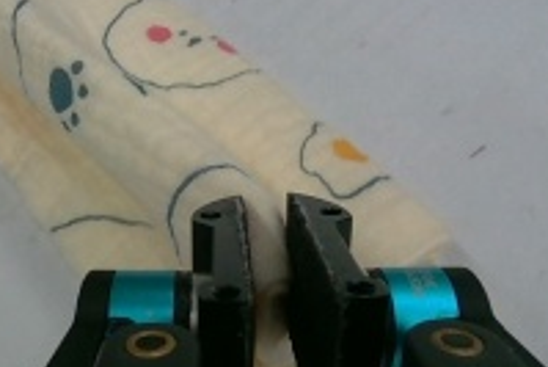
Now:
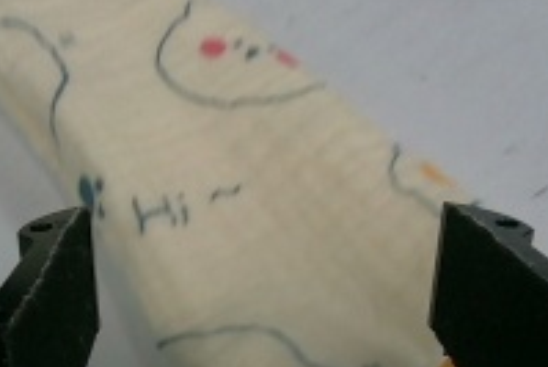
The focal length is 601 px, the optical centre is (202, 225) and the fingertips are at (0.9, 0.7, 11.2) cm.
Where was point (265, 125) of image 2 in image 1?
[196, 107]
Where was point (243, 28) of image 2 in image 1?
[187, 22]
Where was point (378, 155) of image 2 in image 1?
[294, 136]
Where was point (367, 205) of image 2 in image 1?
[273, 186]
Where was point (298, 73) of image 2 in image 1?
[234, 59]
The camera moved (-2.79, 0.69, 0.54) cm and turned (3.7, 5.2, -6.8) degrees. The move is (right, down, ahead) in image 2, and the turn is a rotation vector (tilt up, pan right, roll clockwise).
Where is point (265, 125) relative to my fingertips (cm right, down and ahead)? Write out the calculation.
Match in image 1: (196, 107)
Lens distortion: small
Without the rotation = (196, 107) rotated by (-3.7, -5.2, 6.8) degrees = (153, 143)
Parallax in x = 153 - 265 = -112 px
Pixels from centre = 153 - 202 = -49 px
Depth = (focal length * move right - pixels from centre * move ahead) / parallax = (601 * (-2.79) - (-49) * 0.54) / (-112) = (-1676.79 - (-26.46)) / (-112) = -1650.33 / (-112) = 14.7 cm
Right of the camera = (x - centre x) * depth / focal length = (265 - 202) * 14.7 / 601 = 1.5 cm
Down from the camera = (y - centre y) * depth / focal length = (125 - 225) * 14.7 / 601 = -2.4 cm
Offset = (right, down, depth) - fingertips = (1.5, -2.4, 14.7) - (0.9, 0.7, 11.2) = (0.6, -3.1, 3.5) cm
Would closing now pinch that exact spot? no
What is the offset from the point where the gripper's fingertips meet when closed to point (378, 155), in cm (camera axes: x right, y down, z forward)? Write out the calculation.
Match in image 1: (294, 136)
Lens distortion: small
Without the rotation = (294, 136) rotated by (-3.7, -5.2, 6.8) degrees = (246, 184)
Parallax in x = 246 - 378 = -132 px
Pixels from centre = 246 - 202 = 44 px
Depth = (focal length * move right - pixels from centre * move ahead) / parallax = (601 * (-2.79) - 44 * 0.54) / (-132) = (-1676.79 - 23.76) / (-132) = -1700.55 / (-132) = 12.9 cm
Right of the camera = (x - centre x) * depth / focal length = (378 - 202) * 12.9 / 601 = 3.8 cm
Down from the camera = (y - centre y) * depth / focal length = (155 - 225) * 12.9 / 601 = -1.5 cm
Offset = (right, down, depth) - fingertips = (3.8, -1.5, 12.9) - (0.9, 0.7, 11.2) = (2.9, -2.2, 1.7) cm
Would closing now pinch that exact spot? no
